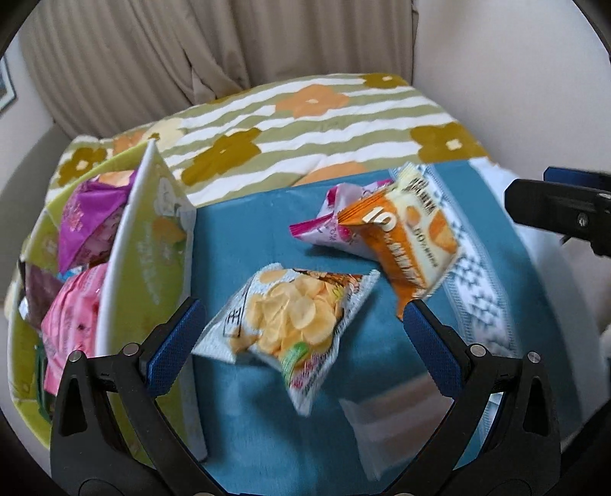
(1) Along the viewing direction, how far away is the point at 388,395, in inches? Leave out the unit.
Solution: 6.2
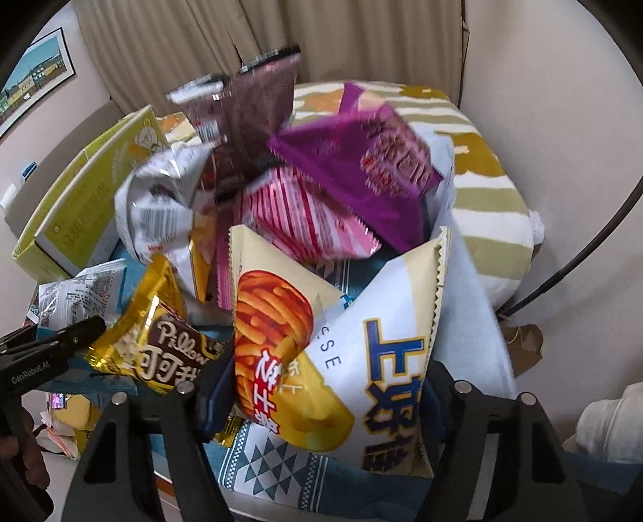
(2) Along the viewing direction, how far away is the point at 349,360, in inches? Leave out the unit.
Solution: 3.1
